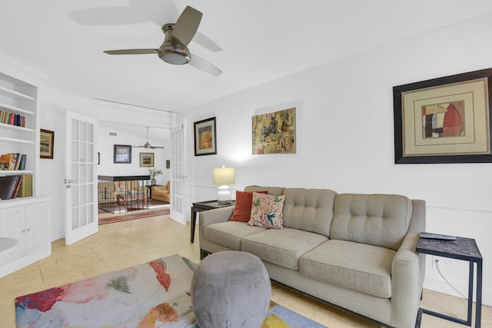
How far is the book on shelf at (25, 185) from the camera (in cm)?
312.5
